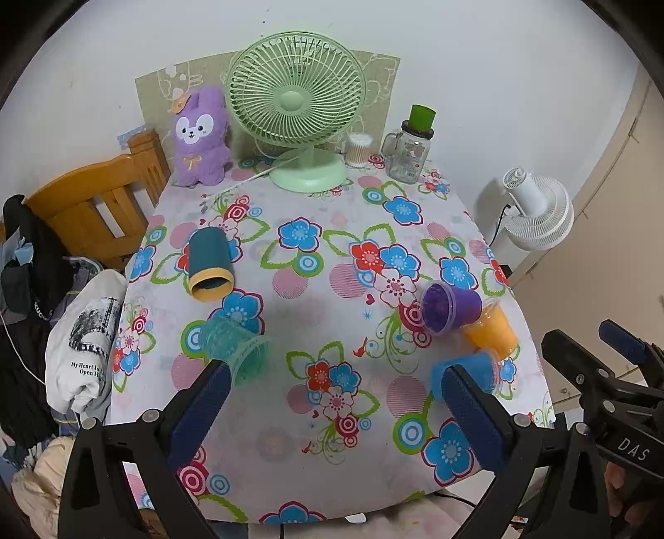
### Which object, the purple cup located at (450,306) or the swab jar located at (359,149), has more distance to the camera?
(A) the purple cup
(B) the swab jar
B

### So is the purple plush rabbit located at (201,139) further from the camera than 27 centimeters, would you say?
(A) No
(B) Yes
B

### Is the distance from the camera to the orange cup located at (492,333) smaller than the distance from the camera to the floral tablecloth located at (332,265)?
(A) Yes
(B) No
A

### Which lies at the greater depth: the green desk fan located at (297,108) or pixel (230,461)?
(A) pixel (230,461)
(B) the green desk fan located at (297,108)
B

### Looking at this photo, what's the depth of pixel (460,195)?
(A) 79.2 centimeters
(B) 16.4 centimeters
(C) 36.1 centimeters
A

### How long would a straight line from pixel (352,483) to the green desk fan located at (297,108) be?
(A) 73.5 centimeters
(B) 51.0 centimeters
B

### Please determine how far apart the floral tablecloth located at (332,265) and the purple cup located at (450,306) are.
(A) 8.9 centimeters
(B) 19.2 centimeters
B

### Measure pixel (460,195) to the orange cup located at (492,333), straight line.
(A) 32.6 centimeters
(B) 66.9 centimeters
B

